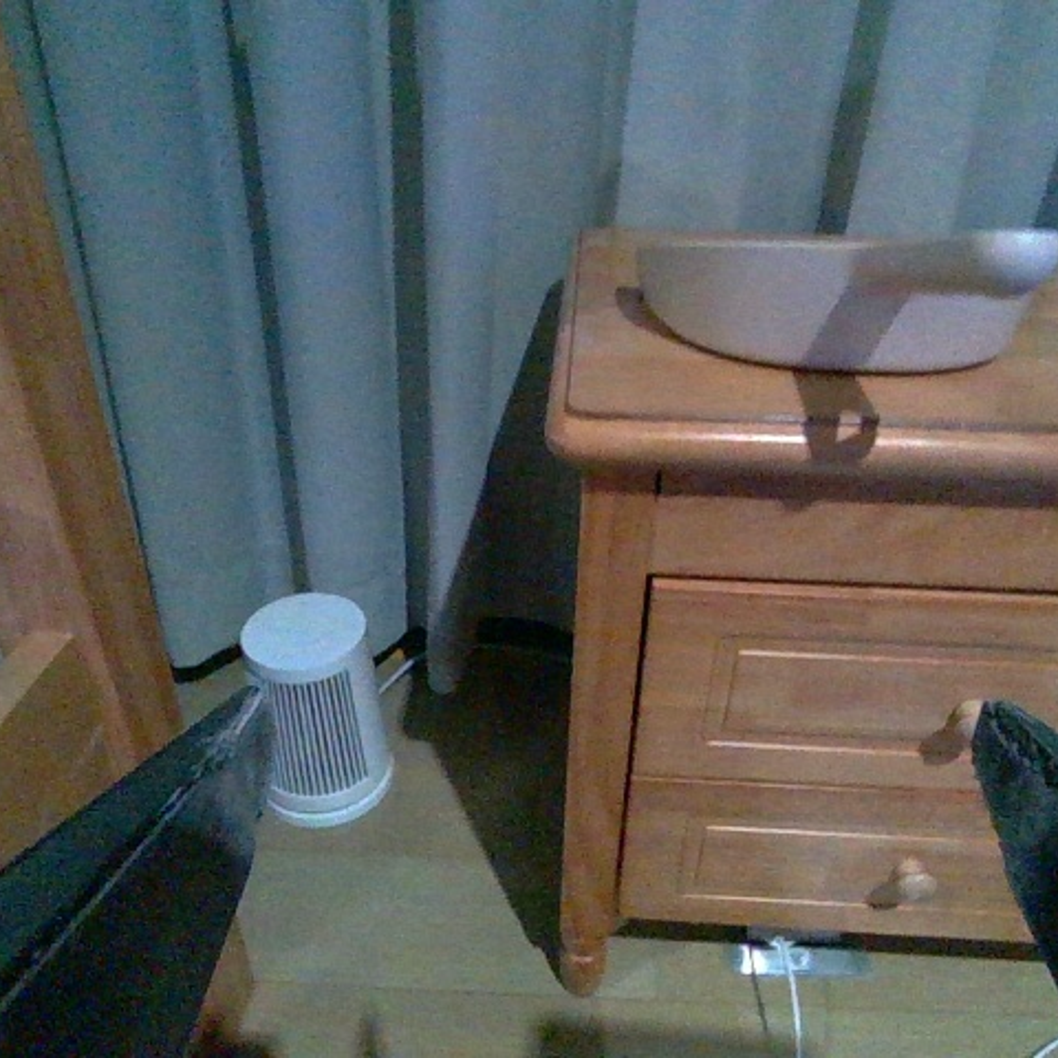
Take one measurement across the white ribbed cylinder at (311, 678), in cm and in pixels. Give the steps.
Actual span ~ 22.0 cm
Endpoints: (297, 596), (338, 824)
Span in pixels = sqrt((338 - 297)**2 + (824 - 596)**2) = 232 px
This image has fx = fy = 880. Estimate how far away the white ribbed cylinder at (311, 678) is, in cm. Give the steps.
Depth = focal length * actual span / span in pixels = 880 * 22.0 / 232 = 83.4 cm
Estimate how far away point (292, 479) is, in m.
0.911
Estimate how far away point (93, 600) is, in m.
0.436
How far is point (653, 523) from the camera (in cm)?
44.0
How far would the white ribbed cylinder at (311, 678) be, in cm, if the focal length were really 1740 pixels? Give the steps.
Depth = focal length * actual span / span in pixels = 1740 * 22.0 / 232 = 165.0 cm
